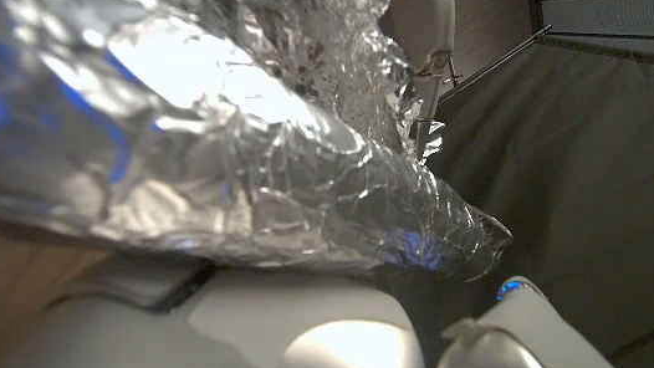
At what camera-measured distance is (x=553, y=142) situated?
56.8 cm

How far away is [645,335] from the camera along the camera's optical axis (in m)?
0.298

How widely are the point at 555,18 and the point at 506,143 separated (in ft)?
4.504

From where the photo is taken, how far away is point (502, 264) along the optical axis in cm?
45.9

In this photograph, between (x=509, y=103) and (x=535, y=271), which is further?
(x=509, y=103)

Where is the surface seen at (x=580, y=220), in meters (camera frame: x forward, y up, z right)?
(0.435, -0.058, 0.433)

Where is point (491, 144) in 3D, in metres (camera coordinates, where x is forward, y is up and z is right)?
(0.664, 0.090, 0.413)

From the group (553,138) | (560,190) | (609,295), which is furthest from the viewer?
(553,138)

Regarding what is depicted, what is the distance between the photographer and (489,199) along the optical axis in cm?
56.2

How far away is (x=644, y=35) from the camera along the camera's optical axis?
41.10 inches

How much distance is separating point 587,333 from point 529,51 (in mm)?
834

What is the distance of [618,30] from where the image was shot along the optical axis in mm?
1137

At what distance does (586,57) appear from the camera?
686 millimetres

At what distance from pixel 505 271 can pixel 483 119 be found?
17.47 inches

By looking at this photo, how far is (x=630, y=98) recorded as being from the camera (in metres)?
0.536

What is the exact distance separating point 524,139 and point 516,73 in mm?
307

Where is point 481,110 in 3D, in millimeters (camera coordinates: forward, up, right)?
(779, 197, 452)

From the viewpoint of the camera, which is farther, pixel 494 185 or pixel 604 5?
pixel 604 5

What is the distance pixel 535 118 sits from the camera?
641 mm

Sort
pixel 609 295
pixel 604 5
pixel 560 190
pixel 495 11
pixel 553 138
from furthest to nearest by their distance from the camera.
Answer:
pixel 495 11
pixel 604 5
pixel 553 138
pixel 560 190
pixel 609 295

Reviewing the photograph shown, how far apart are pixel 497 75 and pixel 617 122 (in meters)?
0.403

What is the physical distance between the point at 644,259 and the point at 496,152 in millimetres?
335
